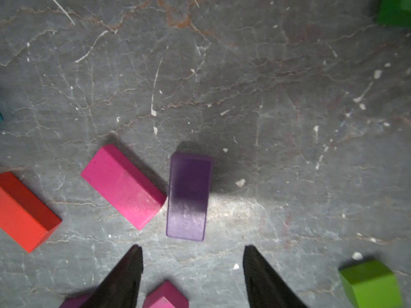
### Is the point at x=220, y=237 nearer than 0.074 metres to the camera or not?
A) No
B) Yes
A

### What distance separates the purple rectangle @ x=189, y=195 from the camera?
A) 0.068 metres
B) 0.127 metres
B

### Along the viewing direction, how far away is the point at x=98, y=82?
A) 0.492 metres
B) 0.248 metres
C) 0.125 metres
C

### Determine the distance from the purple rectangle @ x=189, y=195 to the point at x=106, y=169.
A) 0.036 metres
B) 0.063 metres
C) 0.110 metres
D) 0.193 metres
B

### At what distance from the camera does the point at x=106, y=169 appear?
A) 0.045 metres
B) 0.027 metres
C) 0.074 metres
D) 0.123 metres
D

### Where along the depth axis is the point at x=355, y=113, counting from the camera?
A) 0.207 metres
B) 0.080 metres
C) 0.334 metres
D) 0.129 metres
D

